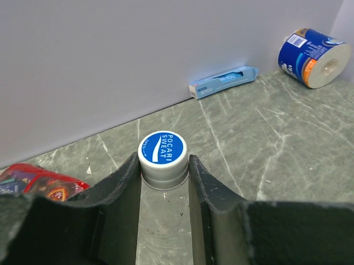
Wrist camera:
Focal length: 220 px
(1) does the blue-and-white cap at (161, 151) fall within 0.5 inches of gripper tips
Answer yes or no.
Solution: No.
